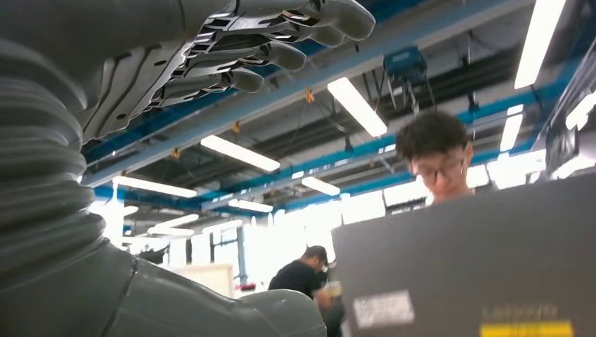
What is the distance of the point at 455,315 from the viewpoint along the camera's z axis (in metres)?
0.288

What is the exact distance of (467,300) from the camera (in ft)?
0.942
